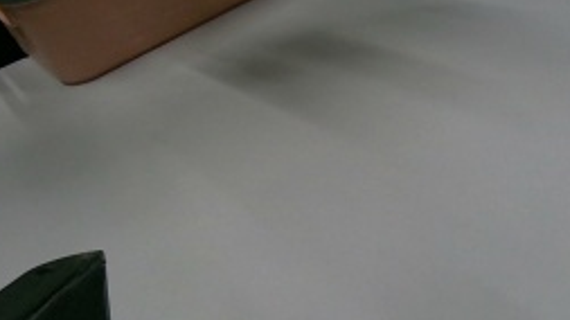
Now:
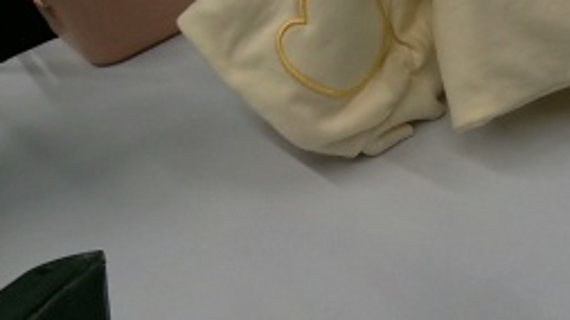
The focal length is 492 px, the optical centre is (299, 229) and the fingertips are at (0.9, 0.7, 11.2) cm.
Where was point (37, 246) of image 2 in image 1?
[7, 262]
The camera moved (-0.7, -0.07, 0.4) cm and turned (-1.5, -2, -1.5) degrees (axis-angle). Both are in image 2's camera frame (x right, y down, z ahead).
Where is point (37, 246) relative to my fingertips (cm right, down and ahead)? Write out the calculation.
Match in image 1: (7, 262)
Lens distortion: small
Corrected for the turn = (7, 262) rotated by (1.5, 2, 1.5) degrees = (30, 241)
Parallax in x = 30 - 37 = -7 px, too small to triangulate
Depth by eye ≈ 27.0 cm
Right of the camera = (x - centre x) * depth / focal length = (37 - 299) * 27.0 / 492 = -14.4 cm
Down from the camera = (y - centre y) * depth / focal length = (246 - 229) * 27.0 / 492 = 0.9 cm
Offset = (right, down, depth) - fingertips = (-14.4, 0.9, 27.0) - (0.9, 0.7, 11.2) = (-15.3, 0.2, 15.8) cm
Between the fingers? no
